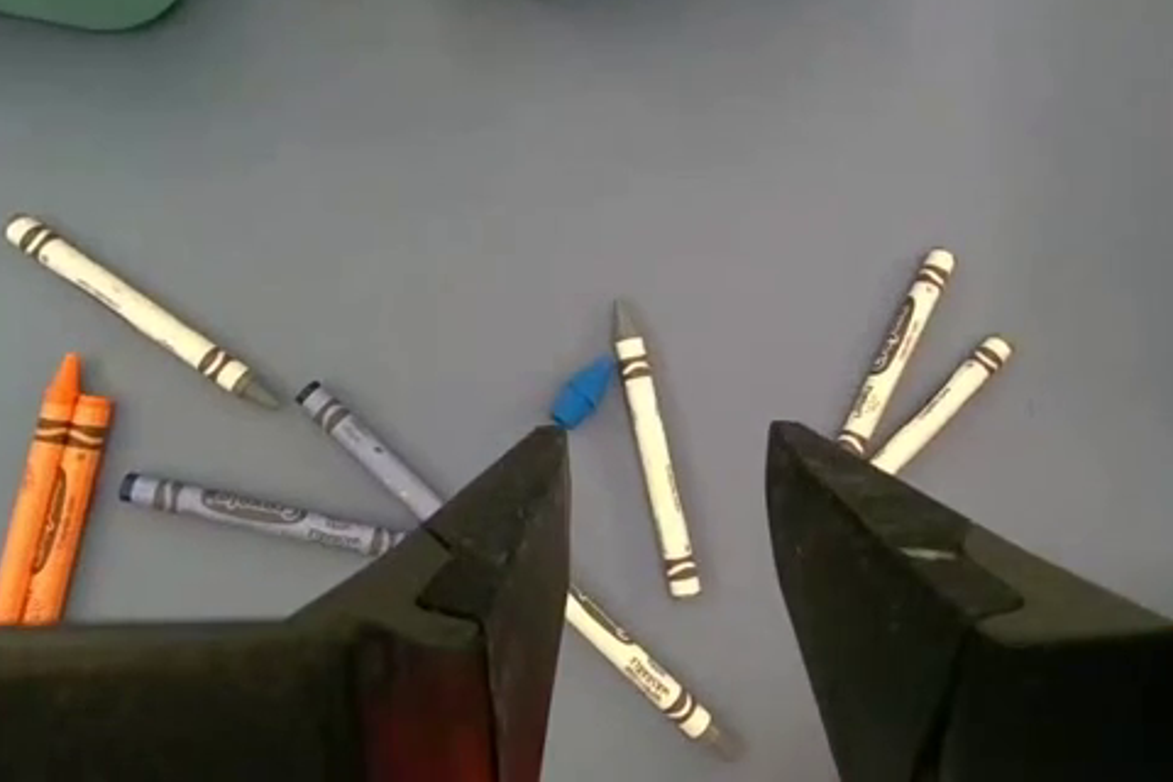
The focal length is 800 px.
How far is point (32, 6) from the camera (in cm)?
21.9
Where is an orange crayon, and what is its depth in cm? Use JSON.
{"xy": [42, 472], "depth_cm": 21.4}
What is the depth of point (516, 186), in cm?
24.8
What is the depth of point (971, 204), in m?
0.27
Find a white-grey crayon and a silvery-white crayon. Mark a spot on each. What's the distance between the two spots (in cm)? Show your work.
White-grey crayon: pixel (668, 695), depth ≈ 22.8 cm
Silvery-white crayon: pixel (32, 235), depth ≈ 22.2 cm
Offset in the image plane ≈ 22.3 cm
Depth offset = 22.8 - 22.2 = 0.6 cm
Straight-line distance = sqrt(offset in the image plane^2 + depth offset^2) = sqrt(22.3^2 + 0.6^2) = 22.3 cm
